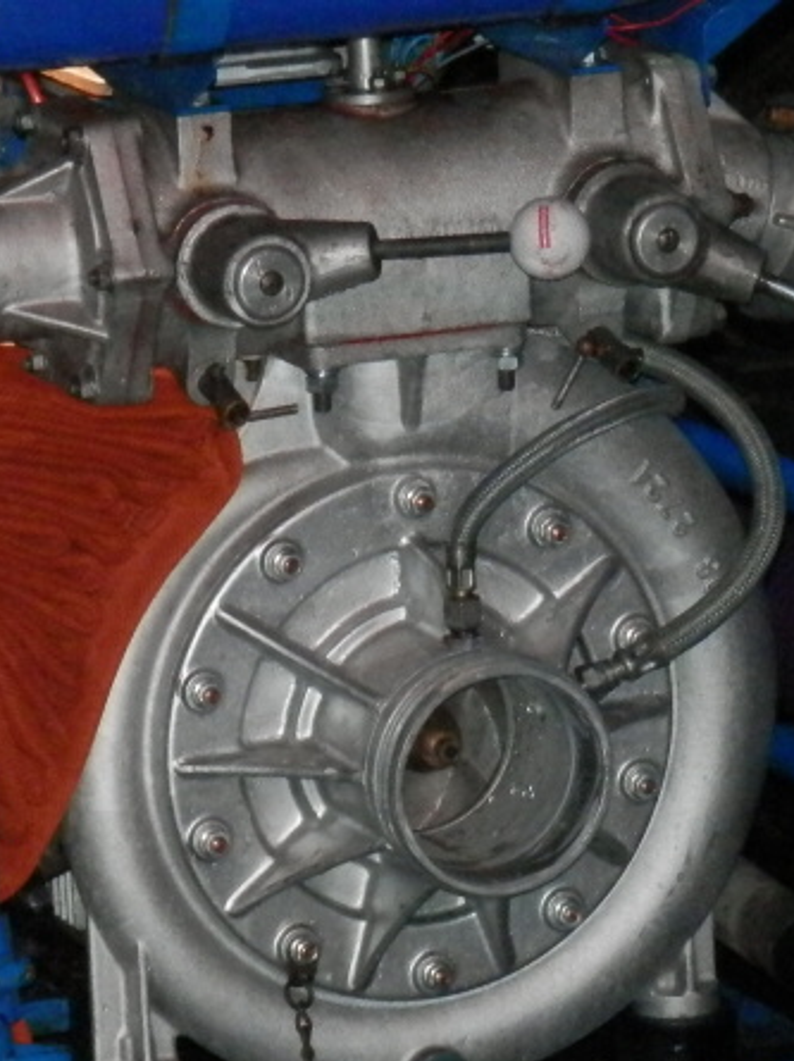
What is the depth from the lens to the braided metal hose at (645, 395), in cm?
475.4
